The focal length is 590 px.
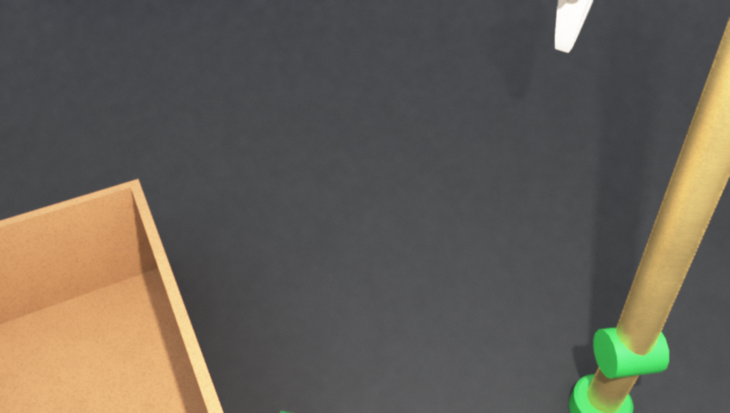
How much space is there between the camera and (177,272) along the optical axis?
0.916 m

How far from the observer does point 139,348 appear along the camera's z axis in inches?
32.04

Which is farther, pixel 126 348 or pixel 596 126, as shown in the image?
pixel 596 126

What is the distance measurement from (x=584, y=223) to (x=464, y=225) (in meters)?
0.202

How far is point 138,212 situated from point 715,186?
70.4 cm

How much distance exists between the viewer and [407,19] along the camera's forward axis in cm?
152.4

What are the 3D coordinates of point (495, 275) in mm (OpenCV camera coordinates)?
(200, 106, 906)

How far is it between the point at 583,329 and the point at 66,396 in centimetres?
70.1

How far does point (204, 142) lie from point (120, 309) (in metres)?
0.404

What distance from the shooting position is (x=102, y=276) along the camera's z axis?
87.8 cm

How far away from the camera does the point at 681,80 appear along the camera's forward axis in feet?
4.273

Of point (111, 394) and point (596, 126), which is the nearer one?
point (111, 394)

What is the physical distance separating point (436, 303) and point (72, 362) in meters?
0.511

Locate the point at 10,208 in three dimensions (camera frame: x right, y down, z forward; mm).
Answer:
(-614, 4, 1023)

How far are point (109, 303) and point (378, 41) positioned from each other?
2.912ft

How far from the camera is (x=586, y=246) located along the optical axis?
94.8cm

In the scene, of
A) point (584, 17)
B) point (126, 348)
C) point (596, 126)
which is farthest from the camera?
point (596, 126)

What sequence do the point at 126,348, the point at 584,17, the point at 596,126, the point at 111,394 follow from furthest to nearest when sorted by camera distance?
the point at 596,126 → the point at 126,348 → the point at 111,394 → the point at 584,17

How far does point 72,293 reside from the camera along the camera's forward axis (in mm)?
872

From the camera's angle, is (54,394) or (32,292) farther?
(32,292)

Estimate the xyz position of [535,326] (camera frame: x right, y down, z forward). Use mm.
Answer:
(243, 170, 839)

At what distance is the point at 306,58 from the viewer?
4.548 ft

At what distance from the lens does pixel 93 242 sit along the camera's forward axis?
83.2 centimetres
